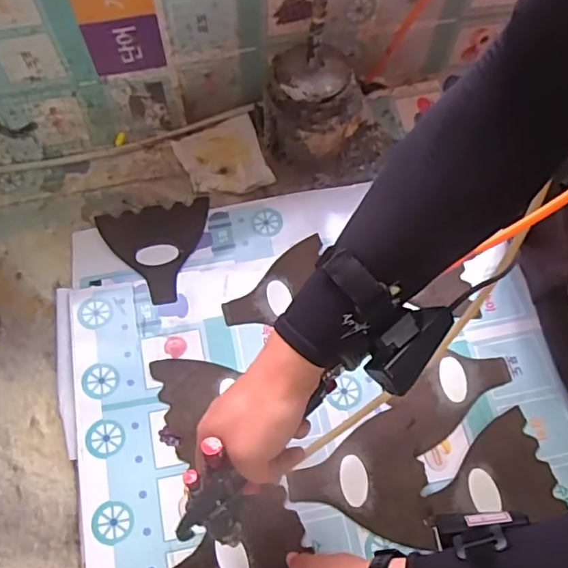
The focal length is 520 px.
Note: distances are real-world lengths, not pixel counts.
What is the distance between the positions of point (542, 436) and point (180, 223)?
1.552 feet

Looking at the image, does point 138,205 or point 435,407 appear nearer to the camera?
point 435,407

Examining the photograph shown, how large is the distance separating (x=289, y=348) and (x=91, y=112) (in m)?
0.469

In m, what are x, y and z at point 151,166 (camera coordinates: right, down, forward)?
(-0.173, -0.150, 0.684)

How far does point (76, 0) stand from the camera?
21.50 inches

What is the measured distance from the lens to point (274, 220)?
25.62 inches

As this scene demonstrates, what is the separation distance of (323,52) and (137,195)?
0.913 ft

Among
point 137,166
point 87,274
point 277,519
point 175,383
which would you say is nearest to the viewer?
point 277,519

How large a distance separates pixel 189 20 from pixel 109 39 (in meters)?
0.091

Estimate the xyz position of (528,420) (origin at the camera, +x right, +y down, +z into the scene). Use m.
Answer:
(0.256, 0.145, 0.551)

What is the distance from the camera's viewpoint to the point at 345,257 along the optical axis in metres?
0.352

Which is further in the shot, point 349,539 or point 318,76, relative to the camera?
point 318,76

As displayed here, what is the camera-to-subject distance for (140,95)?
666 millimetres

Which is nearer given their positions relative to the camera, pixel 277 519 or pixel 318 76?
pixel 277 519

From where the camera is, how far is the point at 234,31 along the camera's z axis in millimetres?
628

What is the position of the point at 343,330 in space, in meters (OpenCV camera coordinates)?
(0.040, 0.032, 0.358)

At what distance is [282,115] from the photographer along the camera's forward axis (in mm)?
610

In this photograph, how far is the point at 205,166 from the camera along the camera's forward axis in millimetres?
680

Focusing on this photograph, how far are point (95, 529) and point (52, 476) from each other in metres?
0.077

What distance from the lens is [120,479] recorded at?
503mm

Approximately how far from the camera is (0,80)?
0.605 metres

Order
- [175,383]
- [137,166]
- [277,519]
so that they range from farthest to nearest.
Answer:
[137,166], [175,383], [277,519]

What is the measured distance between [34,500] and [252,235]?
1.235 ft
